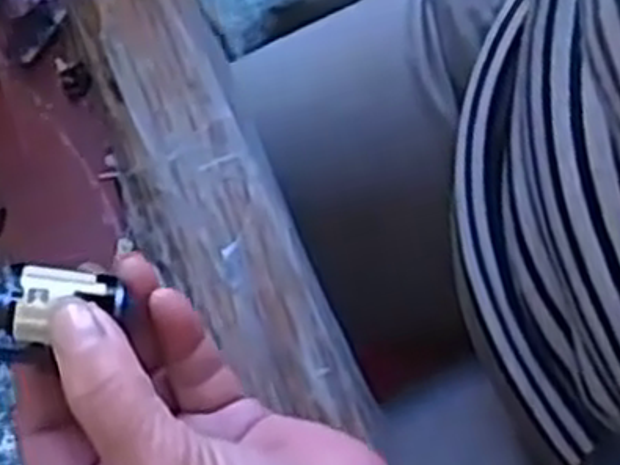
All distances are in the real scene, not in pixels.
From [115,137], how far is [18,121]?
37mm

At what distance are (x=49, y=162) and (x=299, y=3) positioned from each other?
0.286 metres

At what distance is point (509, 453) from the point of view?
1.678 ft

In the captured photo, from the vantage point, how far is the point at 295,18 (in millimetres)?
646

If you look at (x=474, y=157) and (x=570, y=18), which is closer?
(x=570, y=18)

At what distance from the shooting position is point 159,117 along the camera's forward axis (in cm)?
38.6

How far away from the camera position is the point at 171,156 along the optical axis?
0.383m

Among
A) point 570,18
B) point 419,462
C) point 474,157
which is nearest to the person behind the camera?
point 570,18

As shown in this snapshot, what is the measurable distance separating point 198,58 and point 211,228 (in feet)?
0.198

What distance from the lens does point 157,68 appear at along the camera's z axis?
389mm

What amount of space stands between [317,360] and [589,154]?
10.9cm

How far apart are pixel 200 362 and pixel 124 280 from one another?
0.104ft

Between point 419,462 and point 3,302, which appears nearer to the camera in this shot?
point 3,302

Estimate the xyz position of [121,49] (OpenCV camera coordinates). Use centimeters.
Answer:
(-6.6, -6.4, 39.0)

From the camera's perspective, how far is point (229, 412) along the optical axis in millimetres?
311

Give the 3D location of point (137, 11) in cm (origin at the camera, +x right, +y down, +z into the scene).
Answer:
(-6.0, -7.7, 39.2)

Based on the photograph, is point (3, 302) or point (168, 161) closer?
point (3, 302)

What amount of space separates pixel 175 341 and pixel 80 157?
114 mm

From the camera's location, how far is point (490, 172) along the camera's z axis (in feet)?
1.387

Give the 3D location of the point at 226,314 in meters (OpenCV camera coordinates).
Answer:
(-0.028, 0.027, 0.372)

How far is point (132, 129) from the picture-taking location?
38.7 cm

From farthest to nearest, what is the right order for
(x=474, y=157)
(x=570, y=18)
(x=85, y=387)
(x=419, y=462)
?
(x=419, y=462), (x=474, y=157), (x=570, y=18), (x=85, y=387)

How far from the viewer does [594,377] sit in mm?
391
